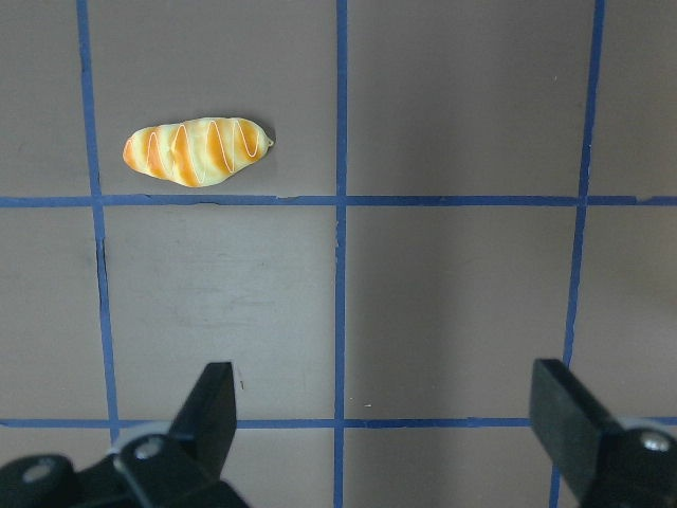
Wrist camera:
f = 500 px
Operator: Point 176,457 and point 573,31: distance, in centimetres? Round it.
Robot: Straight line: 50 centimetres.
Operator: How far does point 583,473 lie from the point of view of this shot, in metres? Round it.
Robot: Maybe 0.11 metres.
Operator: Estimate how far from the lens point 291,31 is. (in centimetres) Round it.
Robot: I'd estimate 46 centimetres.
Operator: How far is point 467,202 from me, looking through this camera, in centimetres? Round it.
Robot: Depth: 49 centimetres.
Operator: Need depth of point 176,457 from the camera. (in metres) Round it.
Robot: Depth: 0.10 metres.
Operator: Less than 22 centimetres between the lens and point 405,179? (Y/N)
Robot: N
